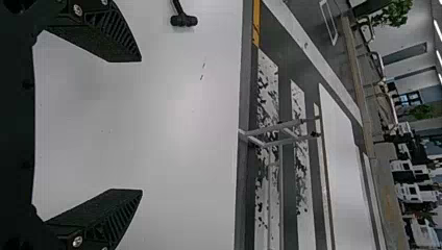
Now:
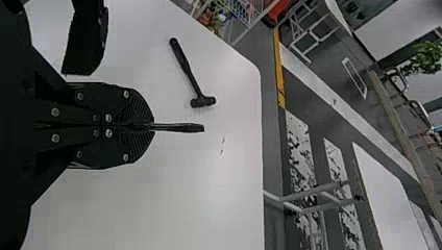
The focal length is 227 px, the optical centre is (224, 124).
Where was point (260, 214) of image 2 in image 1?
[234, 138]
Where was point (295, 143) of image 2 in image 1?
[264, 83]
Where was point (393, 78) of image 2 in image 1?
[363, 27]
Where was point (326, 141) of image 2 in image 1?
[293, 83]
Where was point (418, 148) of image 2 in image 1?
[368, 96]
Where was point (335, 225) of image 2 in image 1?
[289, 158]
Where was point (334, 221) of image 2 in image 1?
[288, 154]
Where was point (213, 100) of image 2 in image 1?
[194, 20]
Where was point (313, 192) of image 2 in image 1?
[275, 128]
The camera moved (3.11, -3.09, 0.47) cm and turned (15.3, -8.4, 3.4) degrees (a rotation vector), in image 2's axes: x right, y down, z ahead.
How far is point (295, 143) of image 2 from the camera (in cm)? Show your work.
Match in image 1: (264, 83)
Lens distortion: small
Corrected for the turn = (264, 83) rotated by (-15.3, 8.4, -3.4) degrees = (298, 140)
Shift in x = 298 - 295 = 3 px, too small to triangulate
Depth ≈ 230.3 cm
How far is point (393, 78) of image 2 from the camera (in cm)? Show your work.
Match in image 1: (363, 27)
Lens distortion: small
Corrected for the turn = (363, 27) rotated by (-15.3, 8.4, -3.4) degrees = (395, 78)
Shift in x = 395 - 393 = 2 px, too small to triangulate
Depth ≈ 757.0 cm
